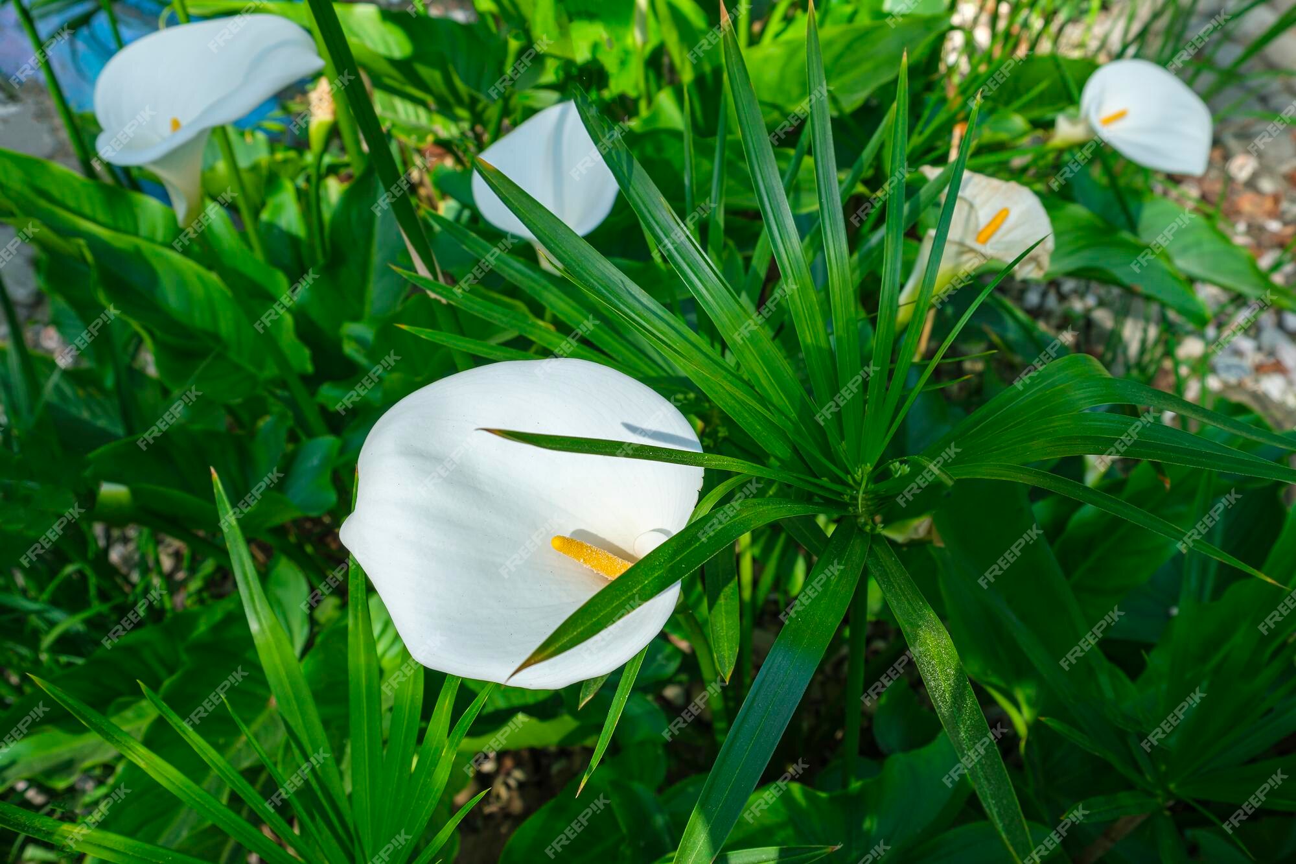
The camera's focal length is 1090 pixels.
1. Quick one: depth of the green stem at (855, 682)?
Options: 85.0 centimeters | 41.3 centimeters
41.3 centimeters
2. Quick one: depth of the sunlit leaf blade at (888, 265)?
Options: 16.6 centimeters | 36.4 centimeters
36.4 centimeters
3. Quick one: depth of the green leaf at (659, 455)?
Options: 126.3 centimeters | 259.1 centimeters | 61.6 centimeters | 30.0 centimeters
30.0 centimeters
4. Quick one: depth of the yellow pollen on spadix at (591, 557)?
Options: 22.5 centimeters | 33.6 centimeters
33.6 centimeters
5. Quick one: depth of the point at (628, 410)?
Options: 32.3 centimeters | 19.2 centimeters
32.3 centimeters
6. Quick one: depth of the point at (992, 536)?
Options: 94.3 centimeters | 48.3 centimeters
48.3 centimeters
